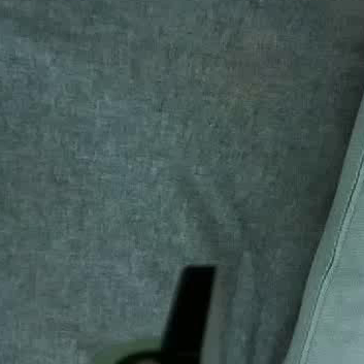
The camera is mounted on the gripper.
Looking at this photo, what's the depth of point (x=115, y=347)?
about 37.1 inches
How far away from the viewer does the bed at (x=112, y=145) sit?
about 32.0 inches
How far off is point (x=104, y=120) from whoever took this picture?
about 31.3 inches
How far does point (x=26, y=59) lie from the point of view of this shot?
about 29.9 inches
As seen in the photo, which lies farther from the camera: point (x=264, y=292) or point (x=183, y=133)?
point (x=264, y=292)
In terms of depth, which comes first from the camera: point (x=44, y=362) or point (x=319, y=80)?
point (x=319, y=80)
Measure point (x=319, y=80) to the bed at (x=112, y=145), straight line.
about 8.9 inches
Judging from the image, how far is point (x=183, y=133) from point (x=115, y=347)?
about 11.9 inches
